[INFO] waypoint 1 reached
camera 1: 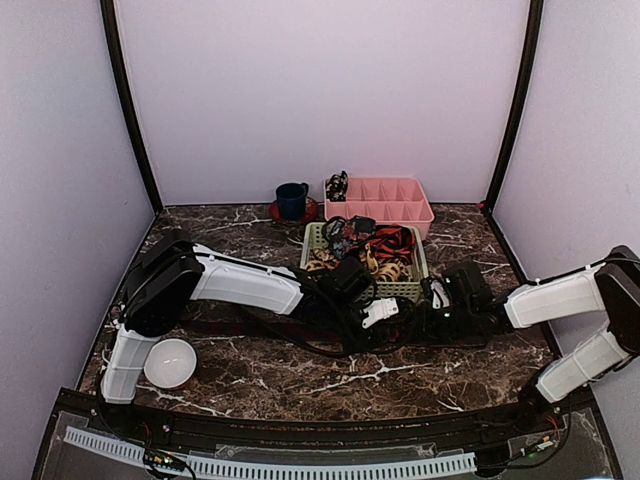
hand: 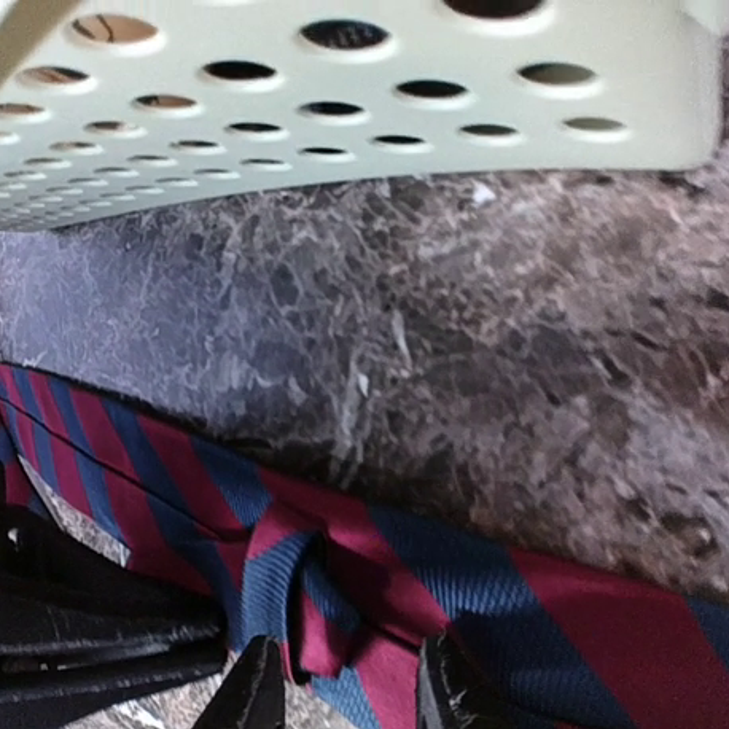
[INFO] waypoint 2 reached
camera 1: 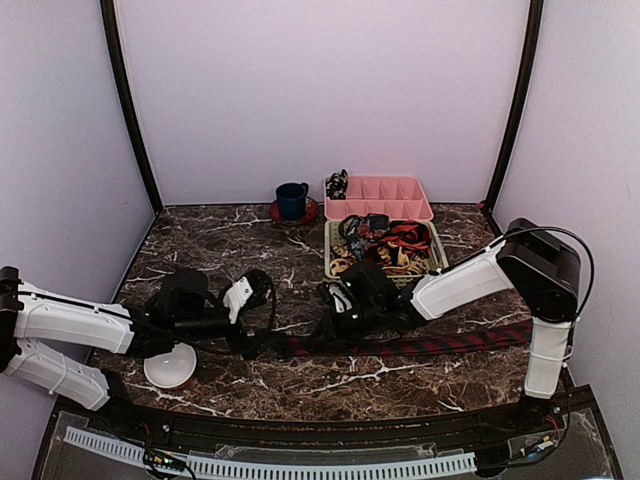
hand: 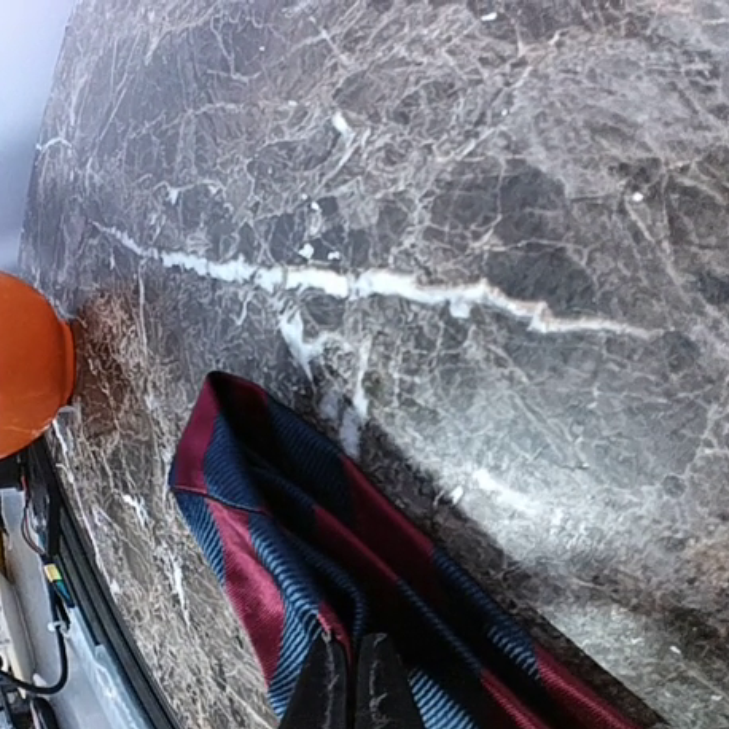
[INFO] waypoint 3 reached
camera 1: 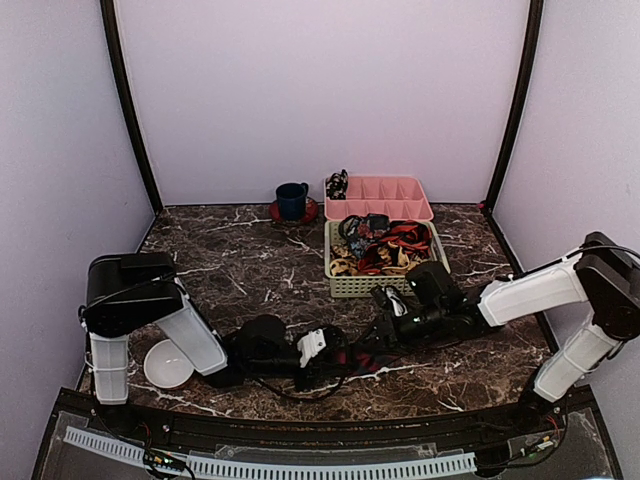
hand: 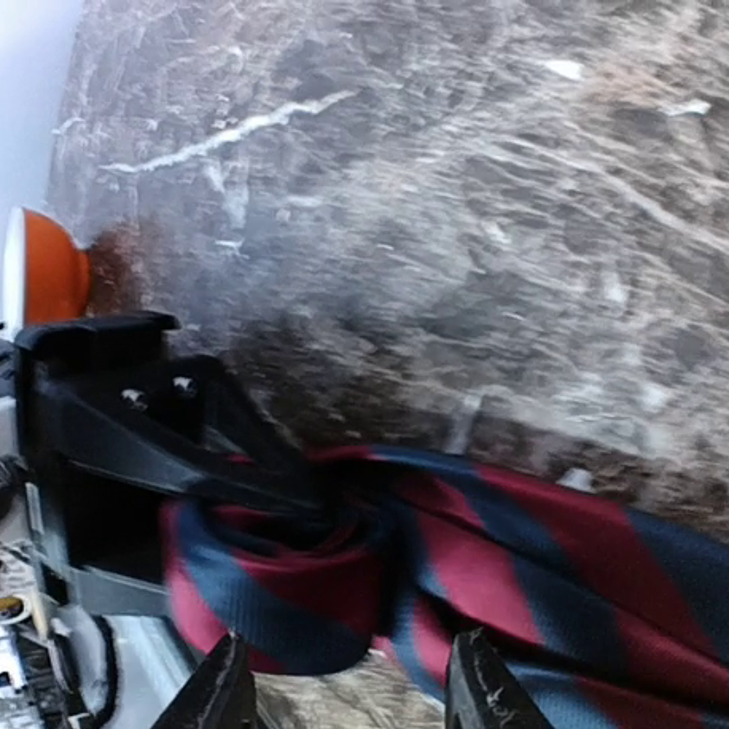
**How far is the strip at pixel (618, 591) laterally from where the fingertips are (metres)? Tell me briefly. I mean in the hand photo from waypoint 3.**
About 0.050 meters to the right, I think.

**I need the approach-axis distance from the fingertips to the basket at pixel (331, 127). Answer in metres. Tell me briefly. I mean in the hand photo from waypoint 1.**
It's 0.018 meters.

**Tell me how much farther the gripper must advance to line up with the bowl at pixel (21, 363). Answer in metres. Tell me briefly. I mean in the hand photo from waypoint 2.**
0.173 meters along the approach axis.

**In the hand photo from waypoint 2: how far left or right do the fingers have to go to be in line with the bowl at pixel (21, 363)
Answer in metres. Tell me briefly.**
My estimate is 0.176 meters to the left.

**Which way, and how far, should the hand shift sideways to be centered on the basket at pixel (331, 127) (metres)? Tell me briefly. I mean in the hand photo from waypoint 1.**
My estimate is 0.003 meters to the left.

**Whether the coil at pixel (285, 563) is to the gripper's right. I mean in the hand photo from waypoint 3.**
Nope

